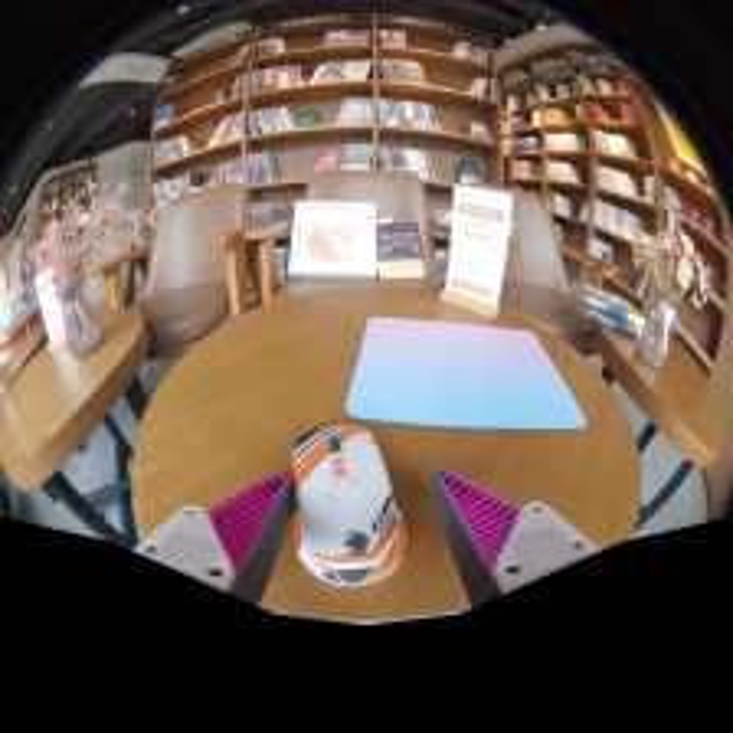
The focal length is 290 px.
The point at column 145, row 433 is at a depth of 0.219 metres.
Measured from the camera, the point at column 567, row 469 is 0.198 metres away.
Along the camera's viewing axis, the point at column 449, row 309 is 0.466 metres out.
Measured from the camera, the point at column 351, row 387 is 0.290 metres away.
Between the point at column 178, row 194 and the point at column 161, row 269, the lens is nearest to the point at column 161, row 269.
